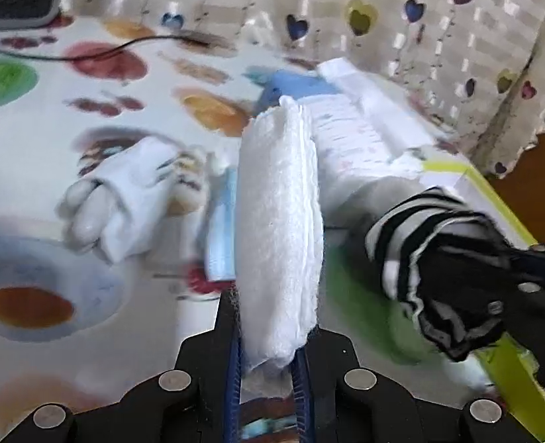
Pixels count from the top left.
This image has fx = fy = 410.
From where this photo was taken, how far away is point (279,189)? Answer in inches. 4.6 in.
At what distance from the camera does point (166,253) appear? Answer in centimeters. 24.3 cm.
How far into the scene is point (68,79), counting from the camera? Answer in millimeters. 336 mm.
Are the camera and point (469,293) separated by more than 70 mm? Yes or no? Yes.
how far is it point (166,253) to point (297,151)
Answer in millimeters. 143 mm.
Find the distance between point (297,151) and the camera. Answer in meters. 0.127 m.
